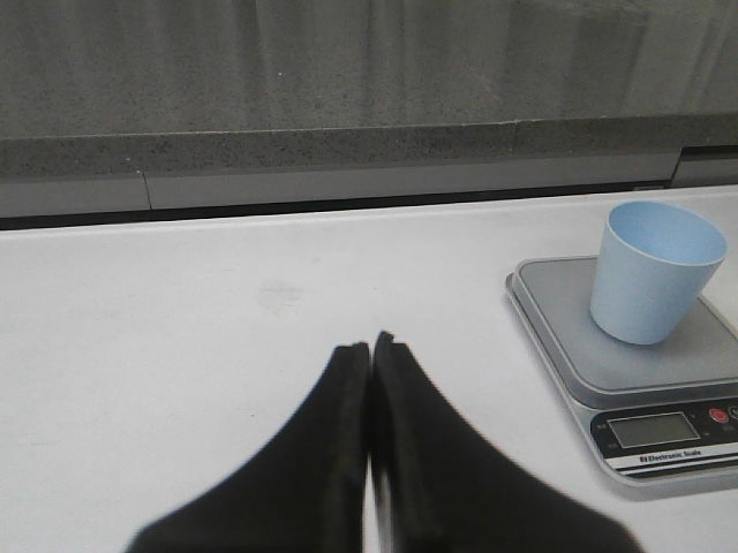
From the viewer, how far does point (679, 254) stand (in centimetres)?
40.6

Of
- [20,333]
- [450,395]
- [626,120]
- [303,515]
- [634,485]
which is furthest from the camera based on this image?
[626,120]

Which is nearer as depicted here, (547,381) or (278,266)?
(547,381)

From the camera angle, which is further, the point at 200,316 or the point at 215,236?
the point at 215,236

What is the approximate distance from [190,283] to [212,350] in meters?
0.09

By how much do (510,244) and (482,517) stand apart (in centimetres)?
51.6

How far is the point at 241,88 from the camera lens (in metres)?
0.62

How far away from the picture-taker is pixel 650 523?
335 millimetres

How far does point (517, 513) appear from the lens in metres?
0.06

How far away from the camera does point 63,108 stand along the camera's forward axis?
559mm

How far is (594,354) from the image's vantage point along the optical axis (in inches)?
15.72

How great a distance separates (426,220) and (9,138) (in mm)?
393

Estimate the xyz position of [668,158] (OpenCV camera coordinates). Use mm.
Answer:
(346, -108, 662)

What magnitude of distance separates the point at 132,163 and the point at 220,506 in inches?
20.75

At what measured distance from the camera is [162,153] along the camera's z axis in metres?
0.53

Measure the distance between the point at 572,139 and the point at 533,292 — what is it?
229mm

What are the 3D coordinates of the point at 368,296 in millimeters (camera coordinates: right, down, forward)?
(-1, 40, 492)

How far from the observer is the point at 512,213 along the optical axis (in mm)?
606

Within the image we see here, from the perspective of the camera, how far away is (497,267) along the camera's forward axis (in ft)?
1.74

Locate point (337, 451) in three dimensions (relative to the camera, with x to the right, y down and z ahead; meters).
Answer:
(-0.004, 0.027, 0.077)

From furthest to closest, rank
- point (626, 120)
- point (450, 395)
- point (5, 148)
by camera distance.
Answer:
point (626, 120) > point (5, 148) > point (450, 395)

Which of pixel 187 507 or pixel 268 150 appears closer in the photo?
pixel 187 507
